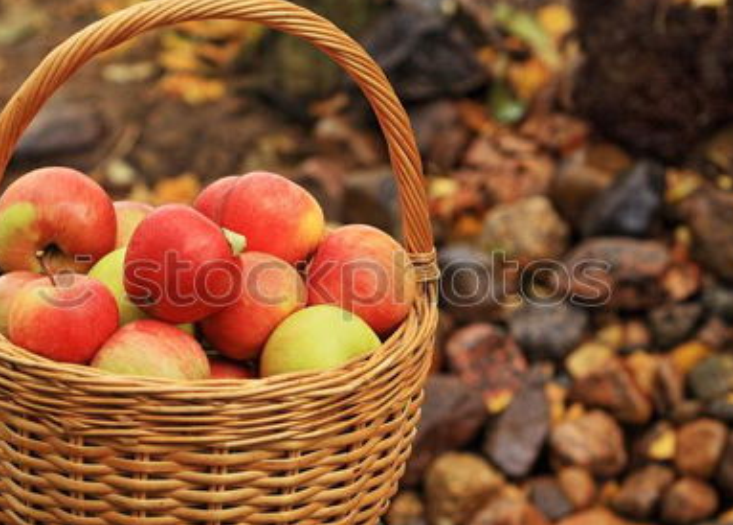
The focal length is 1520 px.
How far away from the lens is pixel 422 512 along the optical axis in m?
3.67

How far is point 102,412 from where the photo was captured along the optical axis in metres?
1.89

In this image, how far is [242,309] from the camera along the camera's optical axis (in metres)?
2.12

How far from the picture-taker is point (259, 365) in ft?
7.15

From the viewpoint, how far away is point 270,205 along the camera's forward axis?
223 cm

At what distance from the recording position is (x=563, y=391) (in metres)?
3.78

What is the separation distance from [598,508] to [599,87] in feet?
4.03

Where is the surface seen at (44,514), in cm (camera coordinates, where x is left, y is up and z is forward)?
(43, -33, 200)

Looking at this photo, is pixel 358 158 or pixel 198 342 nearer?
pixel 198 342

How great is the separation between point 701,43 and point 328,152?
1103 mm

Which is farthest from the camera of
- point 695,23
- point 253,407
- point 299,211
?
point 695,23

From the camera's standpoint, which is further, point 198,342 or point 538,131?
point 538,131

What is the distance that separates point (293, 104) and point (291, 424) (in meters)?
2.76

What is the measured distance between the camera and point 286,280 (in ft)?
7.06

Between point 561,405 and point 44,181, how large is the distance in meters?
1.90

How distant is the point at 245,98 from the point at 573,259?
131 centimetres

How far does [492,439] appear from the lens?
371cm

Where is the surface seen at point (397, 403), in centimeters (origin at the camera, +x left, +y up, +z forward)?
(-4, -19, 208)

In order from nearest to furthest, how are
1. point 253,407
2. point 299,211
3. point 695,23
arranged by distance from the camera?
point 253,407 < point 299,211 < point 695,23

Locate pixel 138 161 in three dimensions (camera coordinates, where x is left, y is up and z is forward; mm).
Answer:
(676, 298, 4484)

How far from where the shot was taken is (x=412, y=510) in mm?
3670

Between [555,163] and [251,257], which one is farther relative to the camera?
[555,163]

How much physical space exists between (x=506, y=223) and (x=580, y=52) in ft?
2.02
